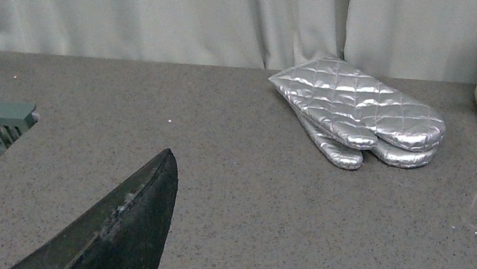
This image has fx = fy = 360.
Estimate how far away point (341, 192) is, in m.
0.460
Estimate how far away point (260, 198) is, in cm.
44.6
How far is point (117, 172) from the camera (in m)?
0.474
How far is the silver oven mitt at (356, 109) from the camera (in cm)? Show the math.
Actual span ≈ 26.9 cm
Opposite edges: (283, 70), (430, 149)
Span in the image = sqrt((430 - 283)^2 + (149 - 70)^2) = 167 px
Depth = focal length * actual span / span in the image = 360 * 26.9 / 167 = 58.0 cm
